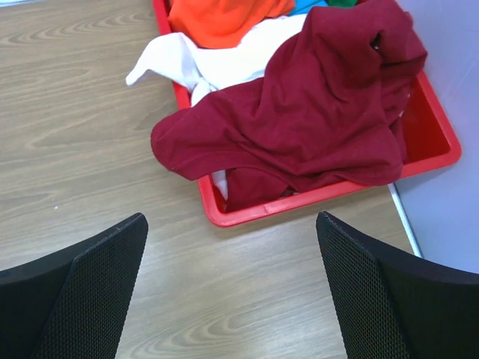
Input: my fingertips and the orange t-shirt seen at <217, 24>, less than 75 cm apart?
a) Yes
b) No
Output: a) Yes
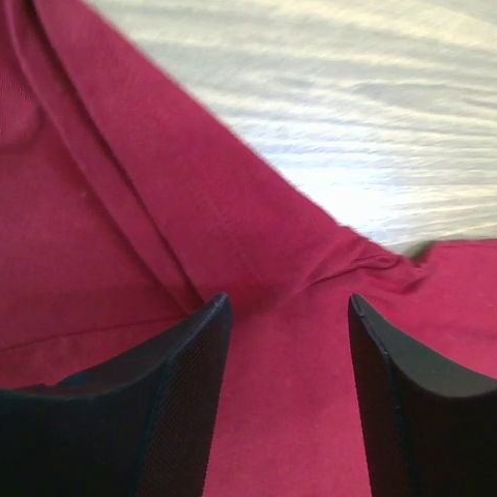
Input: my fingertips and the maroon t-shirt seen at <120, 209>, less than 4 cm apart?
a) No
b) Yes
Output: a) No
